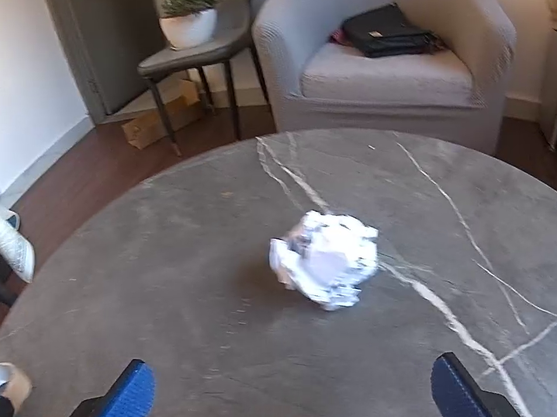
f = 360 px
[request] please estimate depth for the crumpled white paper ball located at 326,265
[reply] 7.1 inches
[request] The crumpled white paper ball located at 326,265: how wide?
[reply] 2.0 inches
